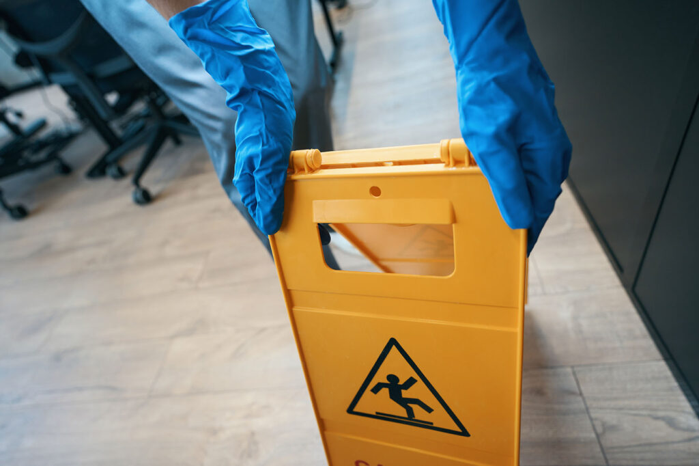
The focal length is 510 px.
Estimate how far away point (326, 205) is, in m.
0.499
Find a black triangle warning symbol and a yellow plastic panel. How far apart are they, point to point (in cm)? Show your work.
Black triangle warning symbol: pixel (403, 395), depth ≈ 55.7 cm
Yellow plastic panel: pixel (405, 316), depth ≈ 51.9 cm
Gap in the image plane ≈ 9.2 cm
Depth gap = 55.7 - 51.9 = 3.8 cm
Straight-line distance = sqrt(gap in the image plane^2 + depth gap^2) = sqrt(9.2^2 + 3.8^2) = 10.0 cm
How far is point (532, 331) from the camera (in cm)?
75.7
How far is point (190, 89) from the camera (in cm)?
69.3
